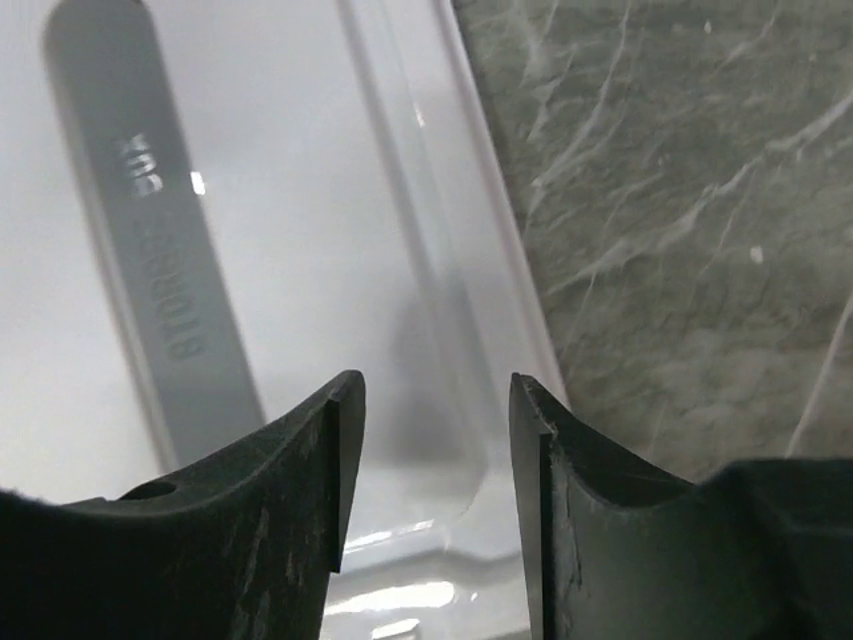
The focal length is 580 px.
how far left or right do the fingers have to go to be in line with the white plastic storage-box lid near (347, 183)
Left 0.032 metres
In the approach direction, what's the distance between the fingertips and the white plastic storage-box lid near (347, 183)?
0.077 metres
